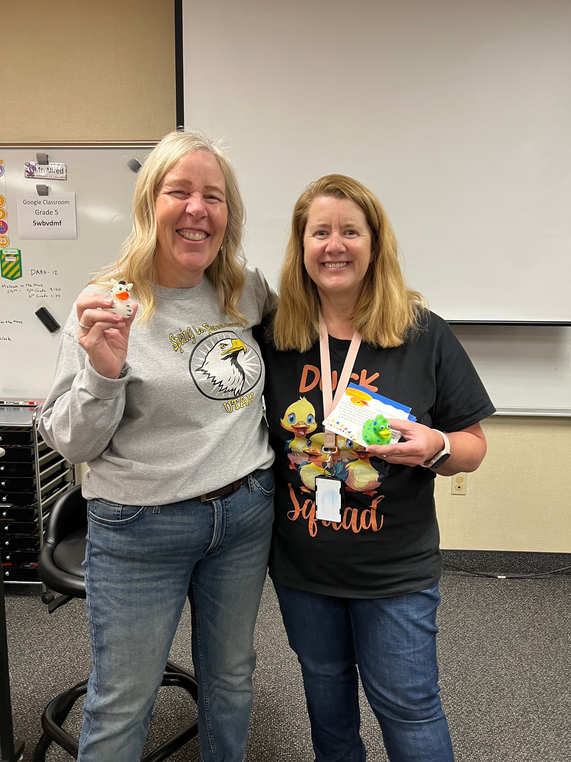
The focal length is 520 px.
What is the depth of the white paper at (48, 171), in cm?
273.2
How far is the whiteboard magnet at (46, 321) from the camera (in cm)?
284.4
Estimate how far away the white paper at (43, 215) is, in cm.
276.6
